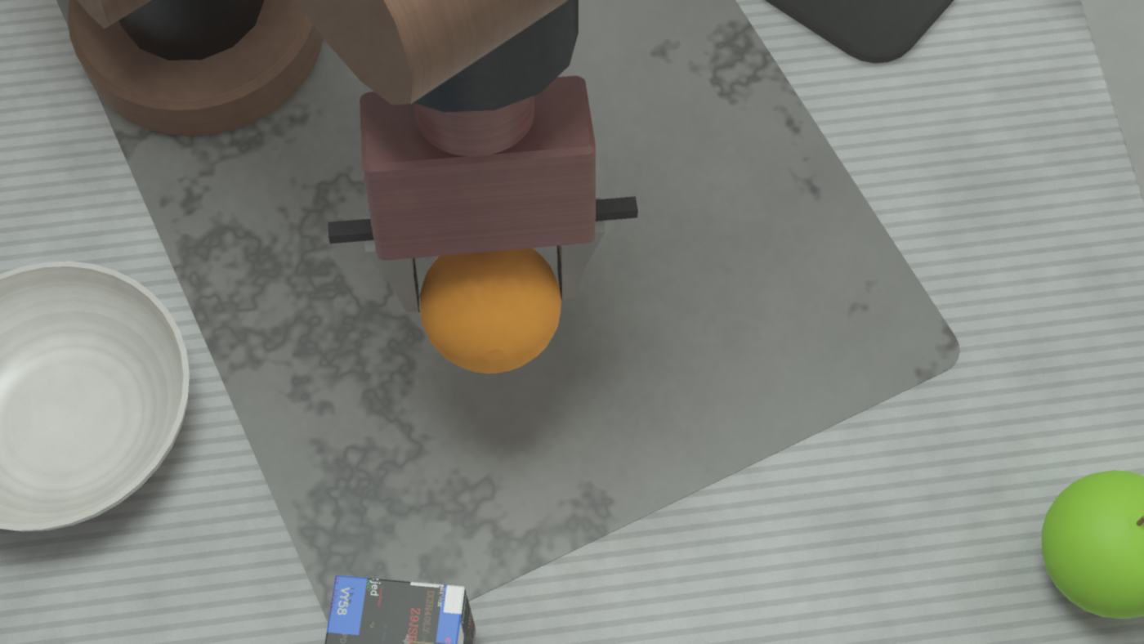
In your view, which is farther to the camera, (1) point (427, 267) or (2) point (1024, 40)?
(2) point (1024, 40)

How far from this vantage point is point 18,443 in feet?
2.72

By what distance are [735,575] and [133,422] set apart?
12.66 inches

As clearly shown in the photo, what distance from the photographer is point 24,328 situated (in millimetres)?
846

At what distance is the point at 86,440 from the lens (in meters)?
0.83

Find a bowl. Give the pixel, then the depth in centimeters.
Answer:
(82, 391), 84.1 centimeters

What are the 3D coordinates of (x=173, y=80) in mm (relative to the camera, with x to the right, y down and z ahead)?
(-221, -134, 884)

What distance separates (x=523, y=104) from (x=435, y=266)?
122 millimetres

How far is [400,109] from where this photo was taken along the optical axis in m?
0.65

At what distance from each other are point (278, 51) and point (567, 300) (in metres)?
0.21

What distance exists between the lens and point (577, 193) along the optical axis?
2.144 feet

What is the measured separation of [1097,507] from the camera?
0.75 m

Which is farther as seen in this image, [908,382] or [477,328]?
[908,382]

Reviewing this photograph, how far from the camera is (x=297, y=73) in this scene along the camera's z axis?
2.976 ft

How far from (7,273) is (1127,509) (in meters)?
0.57

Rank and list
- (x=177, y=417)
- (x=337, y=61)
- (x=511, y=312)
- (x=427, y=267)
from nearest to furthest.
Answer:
(x=511, y=312) → (x=177, y=417) → (x=427, y=267) → (x=337, y=61)

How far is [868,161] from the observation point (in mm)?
900

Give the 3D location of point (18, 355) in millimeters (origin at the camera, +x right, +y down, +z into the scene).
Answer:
(-294, 18, 847)
